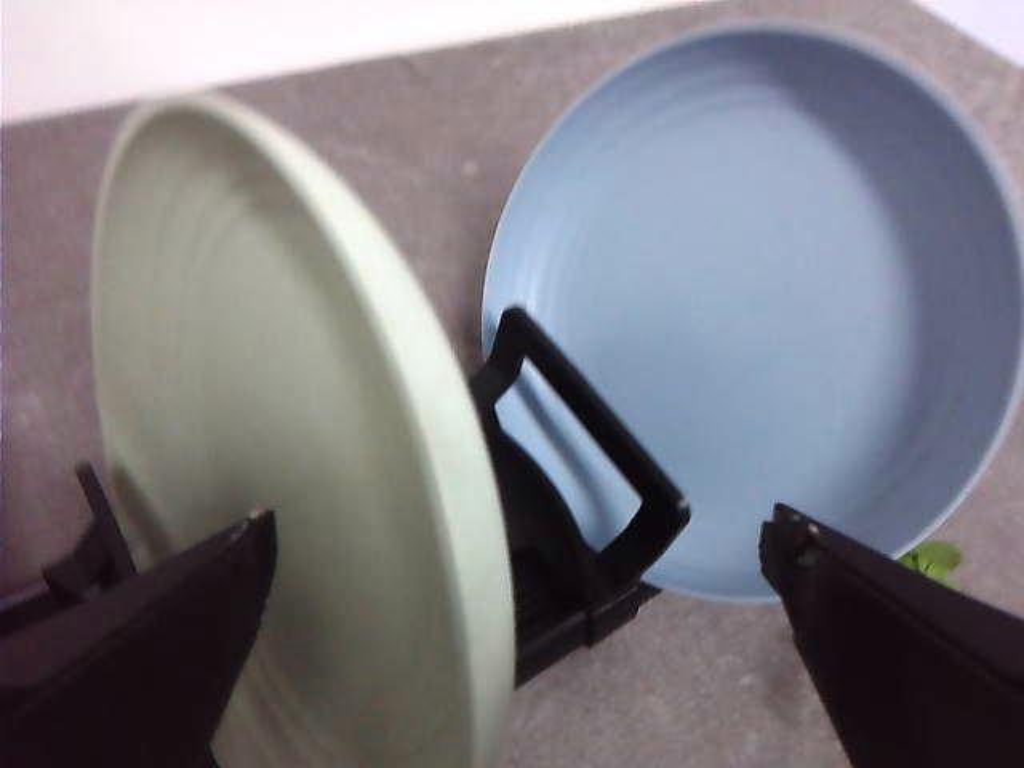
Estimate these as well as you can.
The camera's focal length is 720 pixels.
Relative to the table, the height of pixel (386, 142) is 0.0 inches.
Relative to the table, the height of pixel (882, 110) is 7.1 inches.
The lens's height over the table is 11.5 inches.
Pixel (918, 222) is 6.3 inches above the table.
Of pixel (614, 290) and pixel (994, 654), pixel (994, 654) is higher.
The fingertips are 6.8 inches off the table.
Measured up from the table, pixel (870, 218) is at 6.0 inches.
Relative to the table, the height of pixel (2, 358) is 0.0 inches.
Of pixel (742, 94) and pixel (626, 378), pixel (626, 378) is lower.
